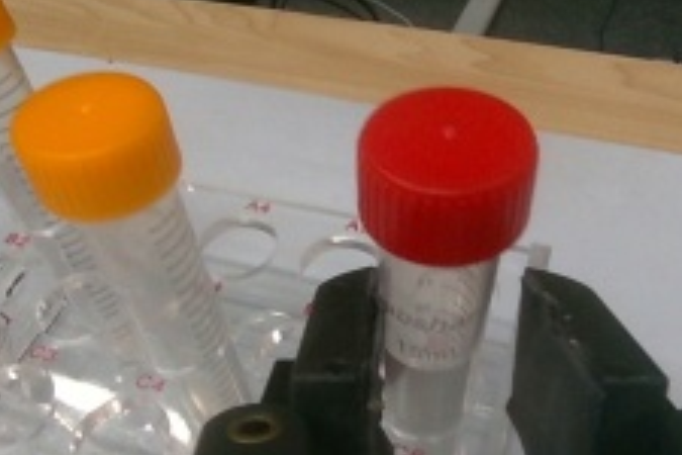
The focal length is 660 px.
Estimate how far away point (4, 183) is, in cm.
13.9
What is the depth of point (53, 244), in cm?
14.4
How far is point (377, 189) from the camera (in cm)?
6.0
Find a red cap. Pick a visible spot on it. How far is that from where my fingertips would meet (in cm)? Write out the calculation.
Where the fingertips would meet: pixel (436, 328), depth ~ 11.2 cm
Red cap: pixel (444, 141), depth ~ 6.0 cm
Ahead = object depth - fingertip depth = 6.0 - 11.2 = -5.2 cm
Right of the fingertips ~ -0.3 cm
Down from the fingertips ~ -2.0 cm
Straight-line distance = sqrt(ahead**2 + right**2 + down**2) = sqrt((-5.2)**2 + (-0.3)**2 + (-2.0)**2) = 5.6 cm
